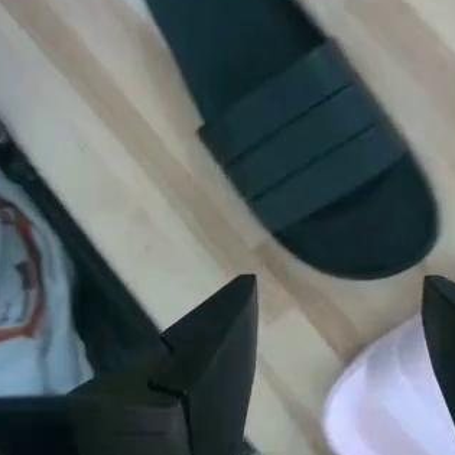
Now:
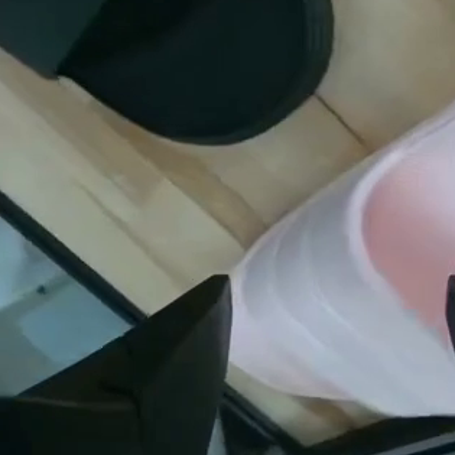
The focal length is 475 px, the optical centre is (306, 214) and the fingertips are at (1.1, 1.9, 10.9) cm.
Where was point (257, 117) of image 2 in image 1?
[387, 267]
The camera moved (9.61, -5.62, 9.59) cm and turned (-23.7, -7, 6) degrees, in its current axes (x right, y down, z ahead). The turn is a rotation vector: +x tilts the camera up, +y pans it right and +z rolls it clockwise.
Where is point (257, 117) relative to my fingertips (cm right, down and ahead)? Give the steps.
In image 1: (387, 267)
Lens distortion: small
Without the rotation = (387, 267) rotated by (23.7, 7, -6) degrees = (449, 51)
Disparity in x = 449 − 257 = 192 px
Pixels from centre = 449 − 306 = 143 px
Depth = (focal length × move right − pixels from centre × move ahead) / disparity = (475 × 9.61 − 143 × 9.59) / 192 = (4564.75 − 1371.37) / 192 = 3193.38 / 192 = 16.6 cm
Right of the camera = (x − centre x) × depth / focal length = (257 − 306) × 16.6 / 475 = -1.7 cm
Down from the camera = (y − centre y) × depth / focal length = (117 − 214) × 16.6 / 475 = -3.4 cm
Offset = (right, down, depth) − fingertips = (-1.7, -3.4, 16.6) − (1.1, 1.9, 10.9) = (-2.8, -5.3, 5.7) cm
Between the fingers? no
